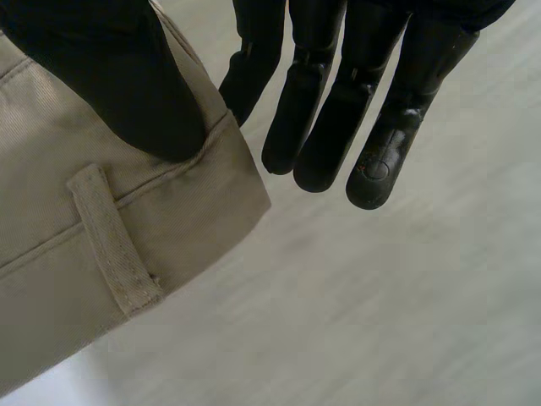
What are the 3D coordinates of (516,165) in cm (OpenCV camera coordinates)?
(39.6, -5.5, 52.4)

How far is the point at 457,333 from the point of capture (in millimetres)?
483

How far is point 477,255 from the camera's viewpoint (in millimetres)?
502

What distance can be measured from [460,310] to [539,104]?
0.363 metres

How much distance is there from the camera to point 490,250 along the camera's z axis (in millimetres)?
502

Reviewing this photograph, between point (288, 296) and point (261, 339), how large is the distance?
0.076 m

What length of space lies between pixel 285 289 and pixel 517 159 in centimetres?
42.4

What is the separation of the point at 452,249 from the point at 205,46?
0.549 meters

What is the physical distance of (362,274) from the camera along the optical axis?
1.674 ft

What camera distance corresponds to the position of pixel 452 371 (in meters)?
0.473

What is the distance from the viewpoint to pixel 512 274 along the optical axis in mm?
492

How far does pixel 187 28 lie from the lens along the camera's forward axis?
62.6 cm

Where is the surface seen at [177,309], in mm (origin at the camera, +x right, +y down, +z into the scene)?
(-143, 172, 525)

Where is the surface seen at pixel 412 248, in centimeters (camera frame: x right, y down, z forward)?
(22.4, 7.4, 51.2)

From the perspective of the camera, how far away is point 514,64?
55.8 centimetres

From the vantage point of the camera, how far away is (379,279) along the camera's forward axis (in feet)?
1.662

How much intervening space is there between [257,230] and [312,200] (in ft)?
0.333

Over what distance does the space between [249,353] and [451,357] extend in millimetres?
294
